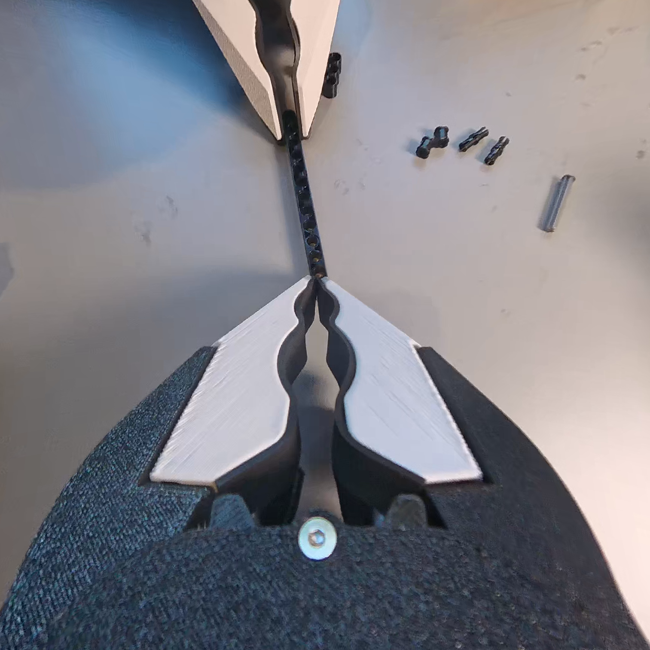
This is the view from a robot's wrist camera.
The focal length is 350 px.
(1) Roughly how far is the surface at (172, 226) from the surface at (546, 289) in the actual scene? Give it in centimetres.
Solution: 18.3 cm.
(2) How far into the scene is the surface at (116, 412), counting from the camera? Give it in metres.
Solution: 0.151 m.
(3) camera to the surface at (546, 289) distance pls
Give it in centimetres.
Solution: 16.2 cm.
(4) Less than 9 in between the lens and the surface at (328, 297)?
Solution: Yes.
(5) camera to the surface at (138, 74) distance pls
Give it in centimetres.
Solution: 19.2 cm.
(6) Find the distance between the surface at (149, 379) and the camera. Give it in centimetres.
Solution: 15.4 cm.
